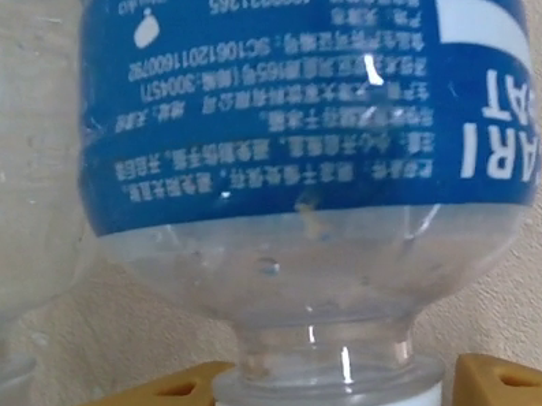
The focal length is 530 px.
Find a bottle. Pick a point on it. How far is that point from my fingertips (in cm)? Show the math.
Where the fingertips would meet: at (343, 379), depth: about 9.4 cm
Bottle: at (311, 153), depth: about 5.5 cm
Forward = object depth - fingertip depth = 5.5 - 9.4 = -3.9 cm
Right of the fingertips: about -0.4 cm
Down from the fingertips: about -3.7 cm
Straight-line distance = sqrt(forward^2 + right^2 + down^2) = sqrt((-3.9)^2 + (-0.4)^2 + (-3.7)^2) = 5.4 cm
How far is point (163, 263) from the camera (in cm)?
6.2
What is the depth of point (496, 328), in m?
0.104
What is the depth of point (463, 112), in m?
0.060
